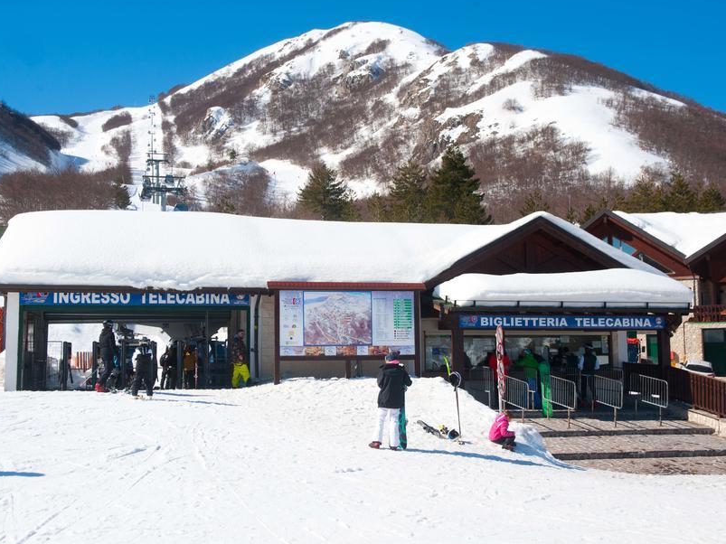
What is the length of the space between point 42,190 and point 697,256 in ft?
182

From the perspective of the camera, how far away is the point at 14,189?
67671mm

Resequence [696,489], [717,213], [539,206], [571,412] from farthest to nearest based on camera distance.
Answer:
[539,206], [717,213], [571,412], [696,489]

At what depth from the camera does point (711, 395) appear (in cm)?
1722

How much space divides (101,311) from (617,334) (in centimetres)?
1442

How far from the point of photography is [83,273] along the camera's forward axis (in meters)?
18.0

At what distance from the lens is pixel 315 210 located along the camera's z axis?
63.7m

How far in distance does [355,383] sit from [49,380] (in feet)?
34.5

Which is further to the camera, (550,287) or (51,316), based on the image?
(51,316)

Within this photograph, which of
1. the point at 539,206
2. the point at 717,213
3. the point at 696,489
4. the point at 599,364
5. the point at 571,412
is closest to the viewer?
the point at 696,489

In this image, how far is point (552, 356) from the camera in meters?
20.5

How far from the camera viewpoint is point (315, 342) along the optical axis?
57.5 ft

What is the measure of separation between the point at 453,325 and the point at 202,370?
21.7 ft

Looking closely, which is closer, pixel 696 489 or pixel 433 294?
pixel 696 489

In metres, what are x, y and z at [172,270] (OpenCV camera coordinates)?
(-4.73, -0.03, 18.52)

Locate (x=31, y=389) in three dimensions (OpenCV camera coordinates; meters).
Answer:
(-8.14, 2.89, 18.22)

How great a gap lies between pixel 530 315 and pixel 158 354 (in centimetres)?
2072

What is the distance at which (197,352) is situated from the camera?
763 inches

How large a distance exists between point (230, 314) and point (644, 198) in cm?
4617

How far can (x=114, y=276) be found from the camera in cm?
1802

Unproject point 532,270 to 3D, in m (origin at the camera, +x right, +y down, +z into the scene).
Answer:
(4.61, -0.04, 20.45)

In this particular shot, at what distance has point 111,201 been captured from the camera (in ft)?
224

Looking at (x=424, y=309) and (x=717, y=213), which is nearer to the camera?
(x=424, y=309)
